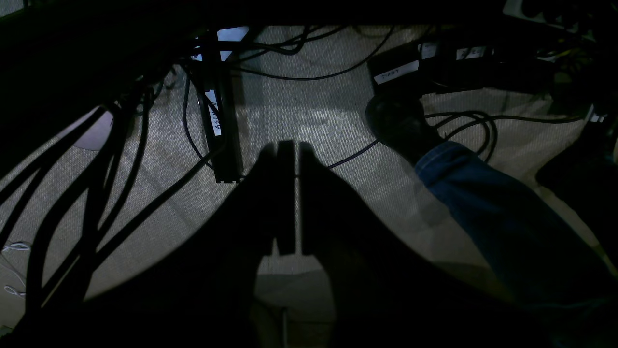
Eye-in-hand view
depth reading for the surface at (358, 119) (centimetres) = 60.8
